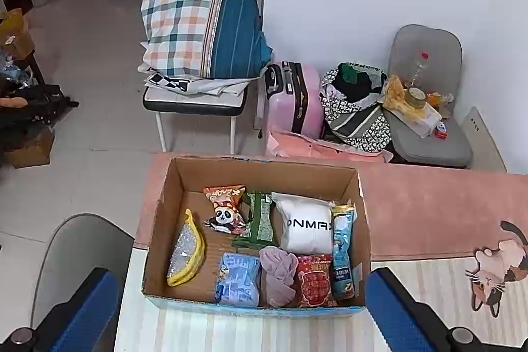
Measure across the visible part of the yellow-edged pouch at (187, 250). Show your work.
Actual size ~ 5.6 cm
Edge pixels: (174, 246), (204, 255)
Size in pixels = sqrt((204 - 174)**2 + (255 - 246)**2) = 31 px
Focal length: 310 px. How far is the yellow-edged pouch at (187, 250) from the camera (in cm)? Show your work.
Depth = focal length * actual size / size in pixels = 310 * 5.6 / 31 = 56.0 cm
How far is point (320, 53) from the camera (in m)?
1.290
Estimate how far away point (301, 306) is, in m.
0.470
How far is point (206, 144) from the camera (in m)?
1.680
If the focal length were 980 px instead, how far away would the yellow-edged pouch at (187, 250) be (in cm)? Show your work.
Depth = focal length * actual size / size in pixels = 980 * 5.6 / 31 = 177.0 cm
